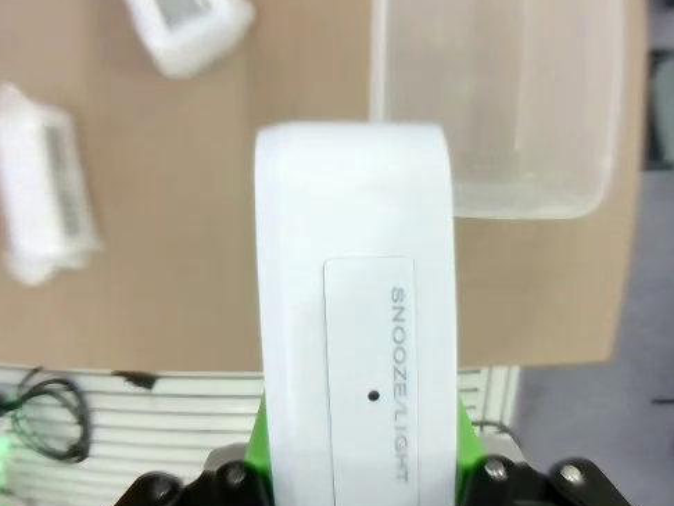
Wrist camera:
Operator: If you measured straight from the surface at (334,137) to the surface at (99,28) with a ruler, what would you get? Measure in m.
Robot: about 0.450 m
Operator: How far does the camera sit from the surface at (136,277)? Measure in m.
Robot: about 0.496 m
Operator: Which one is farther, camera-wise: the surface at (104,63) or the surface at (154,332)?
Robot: the surface at (154,332)
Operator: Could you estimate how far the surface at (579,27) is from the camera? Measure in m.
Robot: about 0.405 m
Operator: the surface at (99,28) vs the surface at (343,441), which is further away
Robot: the surface at (99,28)
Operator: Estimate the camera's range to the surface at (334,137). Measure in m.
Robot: about 0.107 m
